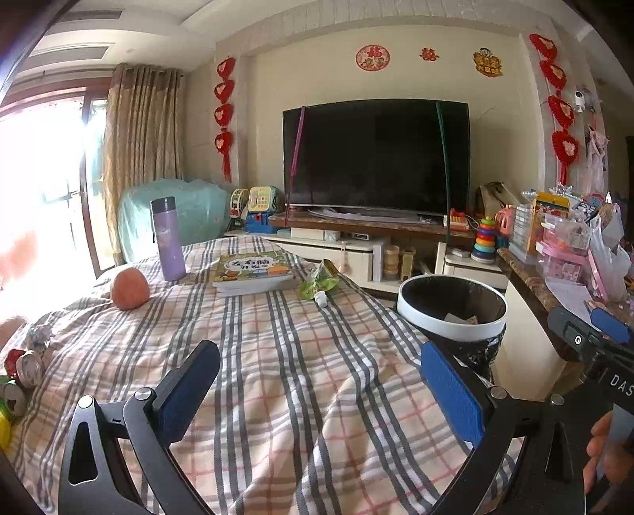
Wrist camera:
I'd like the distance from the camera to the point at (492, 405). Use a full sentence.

In this image, the depth of the point at (492, 405) is roughly 53 millimeters.

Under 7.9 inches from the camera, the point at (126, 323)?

no

